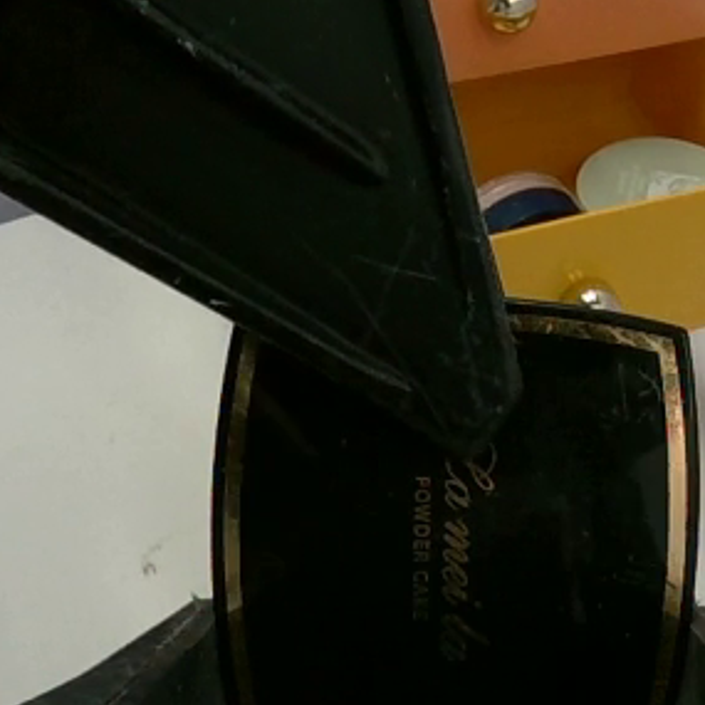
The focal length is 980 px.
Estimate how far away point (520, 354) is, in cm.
13.3
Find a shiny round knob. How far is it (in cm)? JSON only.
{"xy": [510, 3], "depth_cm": 36.7}
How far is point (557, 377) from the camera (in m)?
0.13
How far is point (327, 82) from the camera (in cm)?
11.1
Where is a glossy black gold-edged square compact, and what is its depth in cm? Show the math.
Pixel: (434, 614)
Edges: (216, 538), (696, 538)
Span in pixels = 696 - 216 = 480 px
Physical span ~ 6.5 cm
Distance = focal length * physical span / span in pixels = 980 * 6.5 / 480 = 13.3 cm
